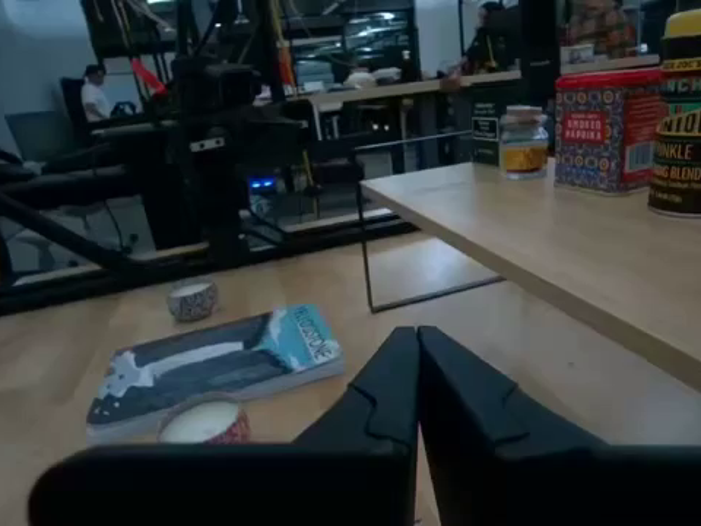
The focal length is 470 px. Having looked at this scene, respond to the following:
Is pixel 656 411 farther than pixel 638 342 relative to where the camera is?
Yes

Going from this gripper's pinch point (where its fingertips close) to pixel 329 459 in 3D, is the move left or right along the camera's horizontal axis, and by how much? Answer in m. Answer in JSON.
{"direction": "left", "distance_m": 0.017}

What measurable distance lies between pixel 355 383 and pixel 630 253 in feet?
0.705

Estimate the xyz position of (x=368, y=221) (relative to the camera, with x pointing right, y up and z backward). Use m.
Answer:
(0.032, 0.071, -0.816)

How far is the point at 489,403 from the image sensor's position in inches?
2.68

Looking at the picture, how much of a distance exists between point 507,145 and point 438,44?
490.8 cm

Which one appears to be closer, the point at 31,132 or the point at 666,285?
the point at 666,285

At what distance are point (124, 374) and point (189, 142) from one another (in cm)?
25.8

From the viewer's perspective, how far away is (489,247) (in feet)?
0.881

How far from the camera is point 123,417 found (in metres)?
0.388

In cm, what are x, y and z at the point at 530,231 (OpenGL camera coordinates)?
(10.9, 1.9, -28.3)

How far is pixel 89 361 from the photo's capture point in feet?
1.678

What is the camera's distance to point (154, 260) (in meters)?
0.746

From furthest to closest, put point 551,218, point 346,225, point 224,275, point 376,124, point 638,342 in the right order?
1. point 376,124
2. point 346,225
3. point 224,275
4. point 551,218
5. point 638,342

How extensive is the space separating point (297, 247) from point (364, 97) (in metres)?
1.760

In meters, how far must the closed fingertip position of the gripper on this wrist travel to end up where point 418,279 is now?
0.500

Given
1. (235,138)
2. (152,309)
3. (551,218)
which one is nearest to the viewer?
(551,218)

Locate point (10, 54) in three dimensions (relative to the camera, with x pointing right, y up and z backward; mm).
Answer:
(-3162, 1940, -4551)

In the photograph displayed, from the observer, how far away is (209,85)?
1.975ft

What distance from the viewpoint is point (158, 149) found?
1.077 m

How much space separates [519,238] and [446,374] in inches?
8.49

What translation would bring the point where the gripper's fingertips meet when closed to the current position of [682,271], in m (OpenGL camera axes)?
(0.136, 0.015, -0.100)

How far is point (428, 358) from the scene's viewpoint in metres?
0.087

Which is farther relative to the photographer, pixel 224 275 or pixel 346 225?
pixel 346 225

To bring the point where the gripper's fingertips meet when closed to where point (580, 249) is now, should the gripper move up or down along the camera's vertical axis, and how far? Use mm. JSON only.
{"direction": "up", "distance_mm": 26}

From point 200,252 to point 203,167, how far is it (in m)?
0.239

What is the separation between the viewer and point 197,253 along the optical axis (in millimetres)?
771
